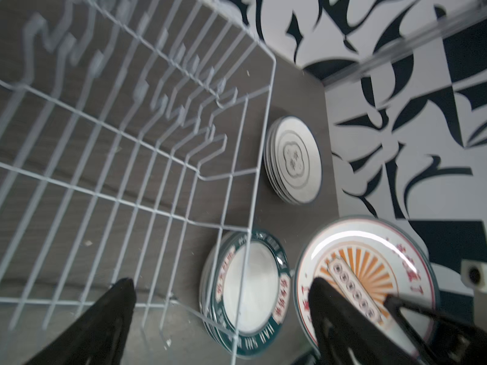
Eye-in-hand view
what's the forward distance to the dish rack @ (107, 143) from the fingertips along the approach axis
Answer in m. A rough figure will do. 0.20 m.
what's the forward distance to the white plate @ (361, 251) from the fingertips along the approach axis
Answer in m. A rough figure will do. 0.14 m.
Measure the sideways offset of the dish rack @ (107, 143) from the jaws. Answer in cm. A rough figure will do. 15 cm to the left.
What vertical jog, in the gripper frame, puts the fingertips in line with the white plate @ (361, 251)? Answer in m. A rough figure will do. 0.12 m down.
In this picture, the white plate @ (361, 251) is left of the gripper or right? Right.
